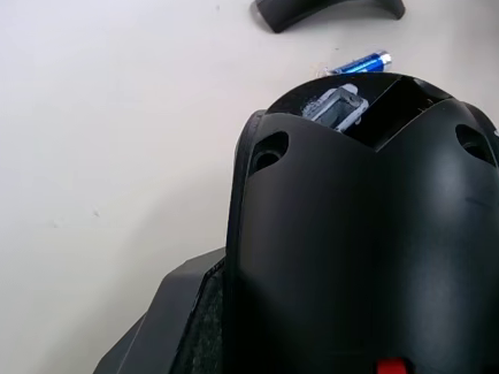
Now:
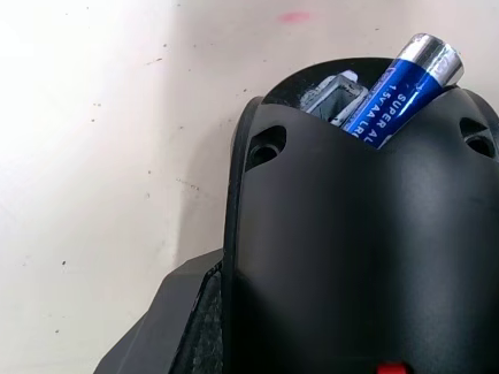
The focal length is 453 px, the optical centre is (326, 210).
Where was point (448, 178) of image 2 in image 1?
moved
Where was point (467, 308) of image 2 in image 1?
moved
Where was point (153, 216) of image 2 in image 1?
hidden
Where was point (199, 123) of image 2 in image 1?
hidden
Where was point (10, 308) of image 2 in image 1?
[215, 222]
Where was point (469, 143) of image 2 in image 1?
on the gripper
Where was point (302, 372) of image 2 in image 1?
moved
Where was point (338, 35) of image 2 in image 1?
hidden
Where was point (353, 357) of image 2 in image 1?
moved
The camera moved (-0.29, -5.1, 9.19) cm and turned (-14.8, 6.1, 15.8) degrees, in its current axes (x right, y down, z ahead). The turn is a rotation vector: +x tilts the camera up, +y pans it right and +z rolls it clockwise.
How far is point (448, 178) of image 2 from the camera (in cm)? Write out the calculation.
Match in image 1: it moved, so can't triangulate
Depth by eye ≈ 8.8 cm
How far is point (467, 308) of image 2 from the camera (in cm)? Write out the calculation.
Match in image 1: it moved, so can't triangulate
Depth by eye ≈ 7.8 cm
